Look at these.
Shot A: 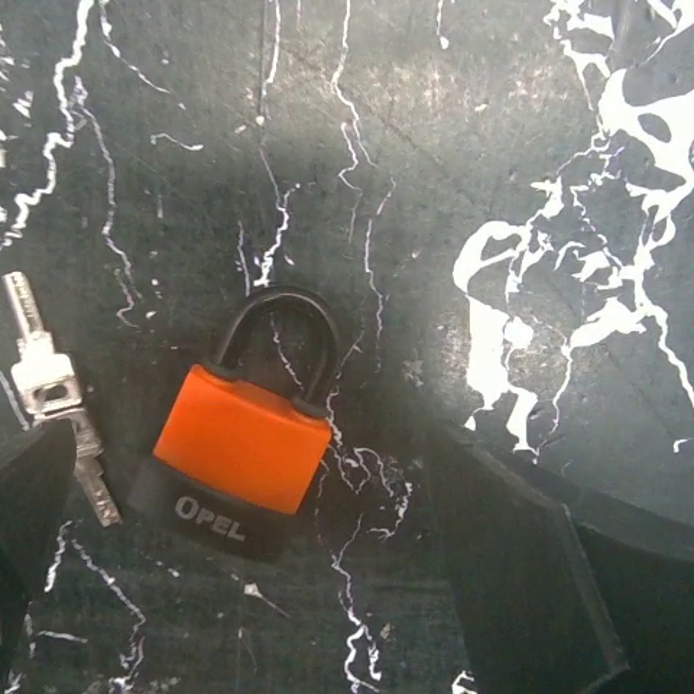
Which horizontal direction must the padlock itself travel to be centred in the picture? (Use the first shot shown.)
right
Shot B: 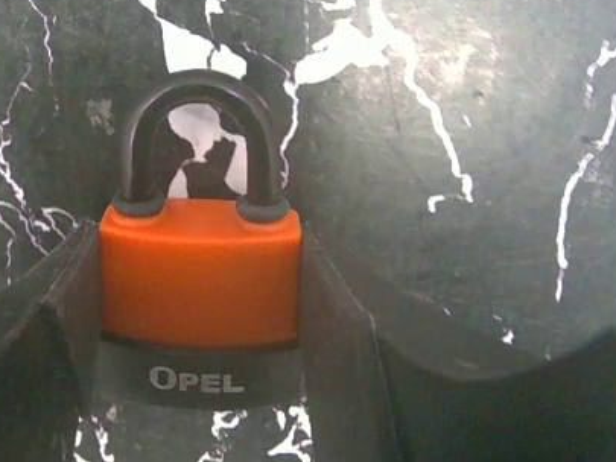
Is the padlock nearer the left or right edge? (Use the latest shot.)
left
